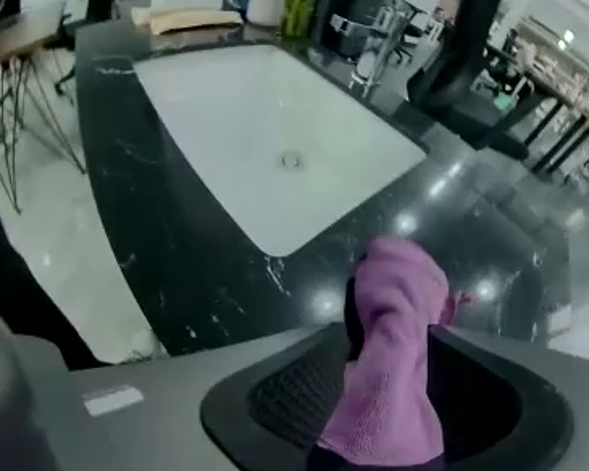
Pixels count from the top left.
(1) How far does the camera sit from the point at <452, 278>?
(a) 4 inches
(b) 8 inches
(c) 2 inches
Solution: (b) 8 inches
(2) what depth is the point at <391, 225> at
(a) 12 inches
(b) 9 inches
Solution: (b) 9 inches
(3) Give the depth of the point at <563, 337> relative to the camera.
(a) 13 inches
(b) 6 inches
Solution: (b) 6 inches
